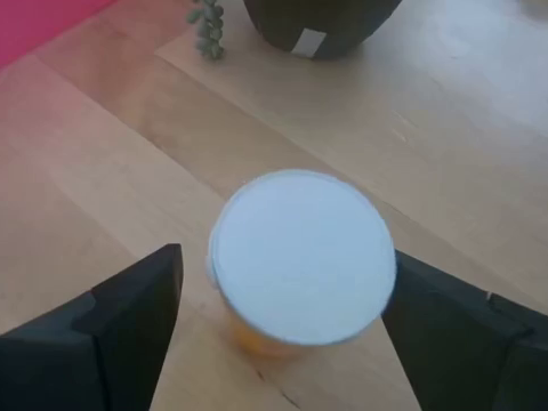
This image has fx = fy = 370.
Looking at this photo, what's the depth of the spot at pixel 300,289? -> 8.9 centimetres.
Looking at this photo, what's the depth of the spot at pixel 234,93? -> 21.2 centimetres.
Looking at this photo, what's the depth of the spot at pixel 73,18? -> 22.3 centimetres.
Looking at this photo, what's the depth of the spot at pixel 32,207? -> 16.4 centimetres.
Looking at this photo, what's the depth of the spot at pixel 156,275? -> 8.1 centimetres.
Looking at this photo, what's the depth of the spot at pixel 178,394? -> 13.1 centimetres.
